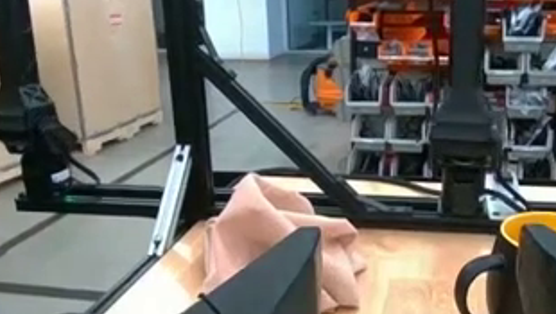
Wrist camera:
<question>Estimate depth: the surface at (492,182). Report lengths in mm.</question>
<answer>742mm.</answer>
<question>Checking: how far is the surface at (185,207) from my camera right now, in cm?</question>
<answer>80.6cm.</answer>
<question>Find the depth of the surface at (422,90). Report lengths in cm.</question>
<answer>231.5cm.</answer>
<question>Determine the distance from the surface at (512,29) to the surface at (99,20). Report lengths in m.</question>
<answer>2.750m.</answer>
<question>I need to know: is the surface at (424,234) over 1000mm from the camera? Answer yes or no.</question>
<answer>No.</answer>
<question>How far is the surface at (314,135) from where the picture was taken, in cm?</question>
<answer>400.2cm.</answer>
